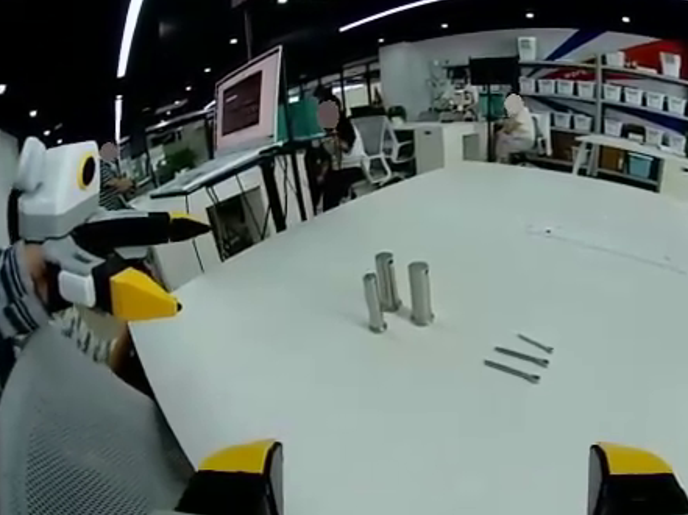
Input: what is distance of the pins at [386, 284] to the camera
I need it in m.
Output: 0.354
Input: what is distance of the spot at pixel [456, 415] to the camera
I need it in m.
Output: 0.218
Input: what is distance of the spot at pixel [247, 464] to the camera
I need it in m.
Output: 0.084
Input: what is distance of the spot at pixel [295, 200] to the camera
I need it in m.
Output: 2.240
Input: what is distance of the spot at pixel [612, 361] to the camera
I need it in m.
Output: 0.216
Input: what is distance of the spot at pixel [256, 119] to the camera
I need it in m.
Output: 0.748
